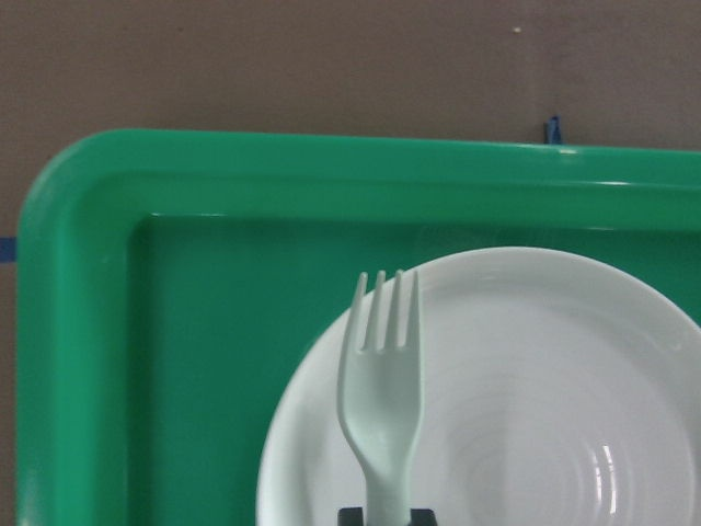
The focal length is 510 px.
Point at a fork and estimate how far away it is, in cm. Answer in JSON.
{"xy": [380, 407], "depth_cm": 14.7}
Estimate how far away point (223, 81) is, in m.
0.207
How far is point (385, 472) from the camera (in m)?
0.140
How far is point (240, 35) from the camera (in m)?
0.208
